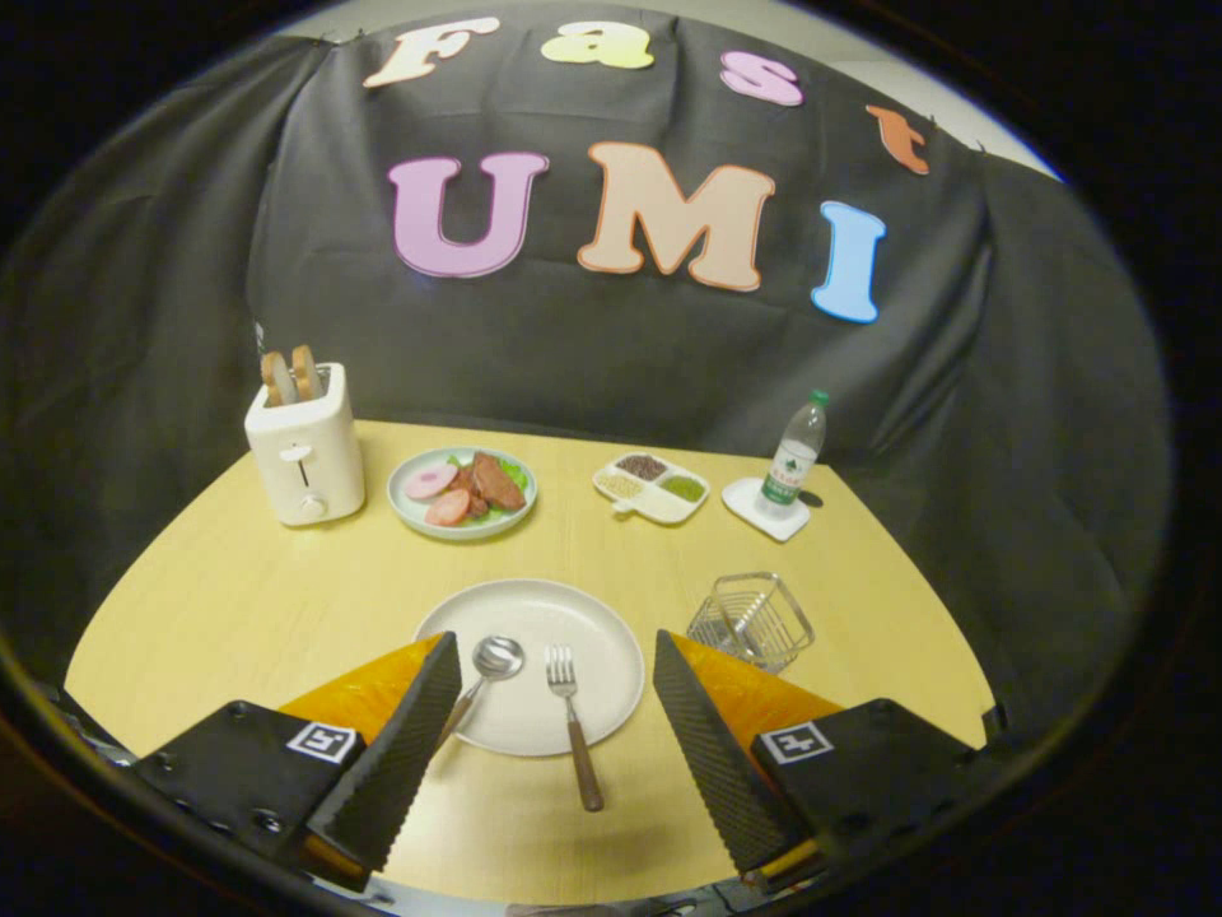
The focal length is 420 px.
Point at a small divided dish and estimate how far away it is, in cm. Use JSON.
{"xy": [651, 489], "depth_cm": 63.4}
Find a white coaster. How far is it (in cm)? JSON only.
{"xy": [765, 511], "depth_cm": 60.4}
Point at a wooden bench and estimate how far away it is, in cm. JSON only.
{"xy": [257, 599], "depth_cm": 33.9}
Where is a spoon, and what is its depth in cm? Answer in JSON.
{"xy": [489, 668], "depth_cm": 31.7}
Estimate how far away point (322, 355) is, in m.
0.720
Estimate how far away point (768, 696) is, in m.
0.089
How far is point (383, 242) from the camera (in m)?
0.596
